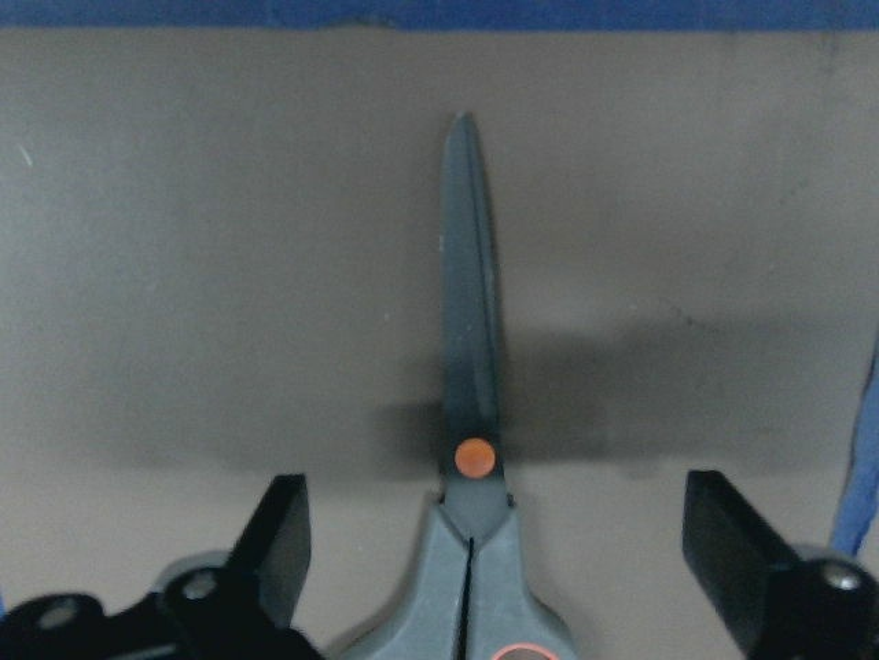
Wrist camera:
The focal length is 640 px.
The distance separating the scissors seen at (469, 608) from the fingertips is 1.5 in.
